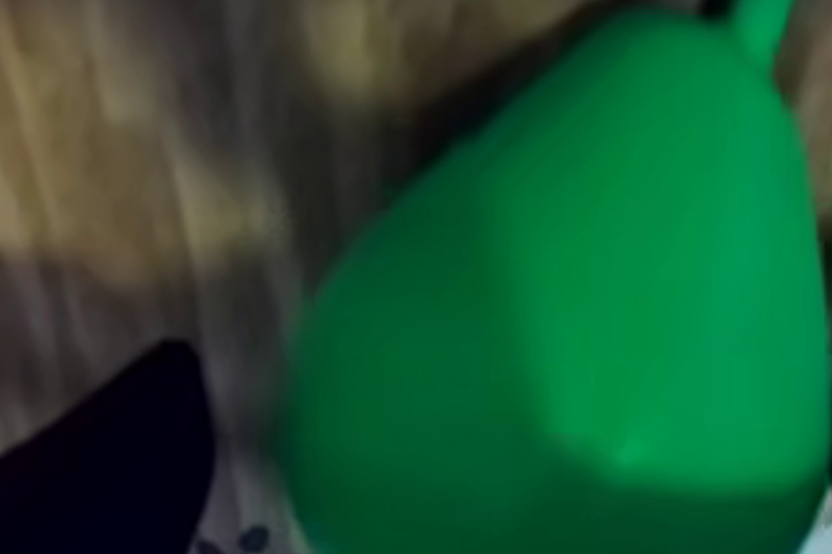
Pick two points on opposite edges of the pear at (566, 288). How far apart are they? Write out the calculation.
Actual span ~ 6.2 cm
Edge pixels: (310, 305), (821, 273)
Apparent span = sqrt((821 - 310)**2 + (305 - 273)**2) = 512 px
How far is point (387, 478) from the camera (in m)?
0.102
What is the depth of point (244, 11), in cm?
12.8
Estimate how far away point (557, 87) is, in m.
0.117
